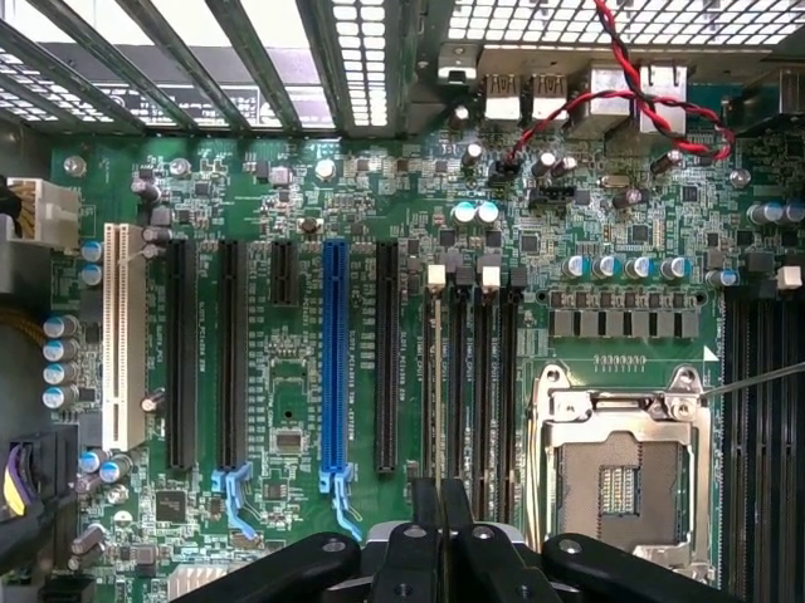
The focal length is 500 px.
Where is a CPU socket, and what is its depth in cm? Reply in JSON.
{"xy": [623, 471], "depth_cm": 20.2}
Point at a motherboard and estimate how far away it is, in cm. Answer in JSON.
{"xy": [379, 202], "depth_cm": 20.3}
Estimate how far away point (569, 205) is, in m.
0.204
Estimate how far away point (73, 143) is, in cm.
19.9
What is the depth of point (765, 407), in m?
0.203
